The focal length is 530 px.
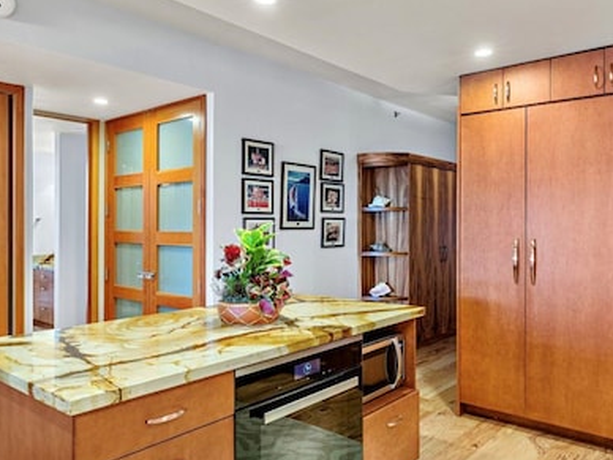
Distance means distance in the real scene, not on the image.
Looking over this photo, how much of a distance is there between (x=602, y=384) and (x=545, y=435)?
50cm

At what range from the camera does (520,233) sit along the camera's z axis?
10.9ft

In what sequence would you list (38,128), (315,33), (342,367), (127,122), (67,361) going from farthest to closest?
(38,128) > (127,122) > (315,33) > (342,367) > (67,361)

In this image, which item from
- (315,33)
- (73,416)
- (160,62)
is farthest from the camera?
(160,62)

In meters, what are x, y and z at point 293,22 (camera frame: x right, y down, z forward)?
(-0.07, -1.07, 2.81)

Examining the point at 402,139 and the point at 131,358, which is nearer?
the point at 131,358

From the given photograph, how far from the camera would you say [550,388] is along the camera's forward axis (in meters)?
3.17

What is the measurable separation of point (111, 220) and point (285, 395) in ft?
11.4

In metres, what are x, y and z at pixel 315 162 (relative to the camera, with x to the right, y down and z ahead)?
(0.08, -0.60, 4.81)

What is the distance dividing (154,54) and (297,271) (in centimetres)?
205

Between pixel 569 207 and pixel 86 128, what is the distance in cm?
417

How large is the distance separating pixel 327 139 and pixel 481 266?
2043 mm

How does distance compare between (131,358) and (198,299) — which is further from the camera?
(198,299)

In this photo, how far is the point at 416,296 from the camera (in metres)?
5.39

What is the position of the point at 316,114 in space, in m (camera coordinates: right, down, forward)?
(0.10, -1.03, 4.82)

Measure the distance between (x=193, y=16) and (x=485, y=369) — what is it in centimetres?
297

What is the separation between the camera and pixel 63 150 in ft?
18.5

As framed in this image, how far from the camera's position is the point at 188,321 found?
7.44 ft

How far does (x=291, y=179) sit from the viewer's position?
14.9 ft

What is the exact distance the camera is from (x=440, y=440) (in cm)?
315

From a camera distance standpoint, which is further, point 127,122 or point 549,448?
point 127,122

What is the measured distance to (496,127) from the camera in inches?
135

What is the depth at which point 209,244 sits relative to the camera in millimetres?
3951
